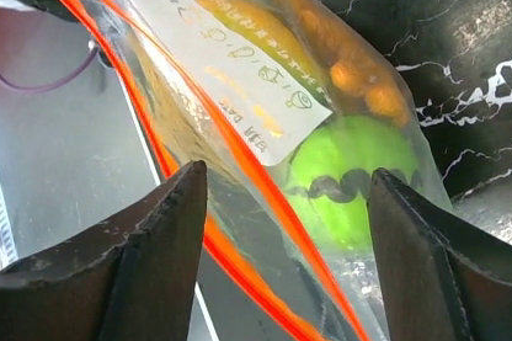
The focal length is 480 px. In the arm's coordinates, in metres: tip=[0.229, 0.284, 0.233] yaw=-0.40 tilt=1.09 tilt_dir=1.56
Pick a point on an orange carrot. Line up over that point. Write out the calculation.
Orange carrot: at (340, 58)
Going straight down, the gripper lands at: (474, 162)
Gap right in the picture: about -0.048 m
Gap up in the picture: about 0.061 m
Picture right, in the arm's axes = (cos(yaw), sin(yaw)) = (cos(-0.40), sin(-0.40)) = (0.921, -0.389)
Picture up, in the arm's axes = (-sin(yaw), cos(yaw)) = (0.389, 0.921)
Move = gap right * picture right + gap up * picture up = -0.048 * (0.921, -0.389) + 0.061 * (0.389, 0.921) = (-0.020, 0.075) m
New position = tip + move = (0.229, 0.284) + (-0.020, 0.075) = (0.209, 0.359) m
Distance to move = sqrt((-0.020)^2 + 0.075^2) = 0.078 m
Already lined up (within 0.02 m)? 0.078 >= 0.02, so no
